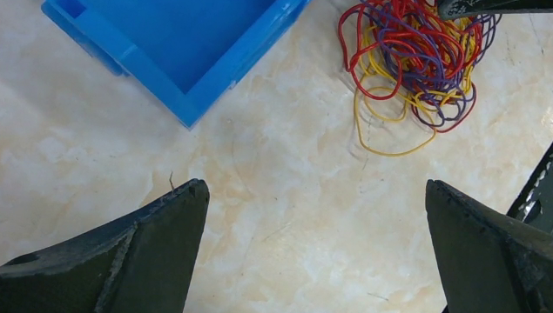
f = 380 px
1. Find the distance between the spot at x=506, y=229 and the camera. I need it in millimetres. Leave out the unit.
90
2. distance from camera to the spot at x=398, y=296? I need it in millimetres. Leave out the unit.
311
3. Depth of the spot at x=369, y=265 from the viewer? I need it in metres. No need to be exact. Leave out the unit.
0.31
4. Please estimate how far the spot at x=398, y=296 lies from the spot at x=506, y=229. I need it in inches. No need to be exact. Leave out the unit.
10
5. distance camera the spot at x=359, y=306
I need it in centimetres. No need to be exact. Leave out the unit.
30
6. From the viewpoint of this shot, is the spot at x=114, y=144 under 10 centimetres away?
No.
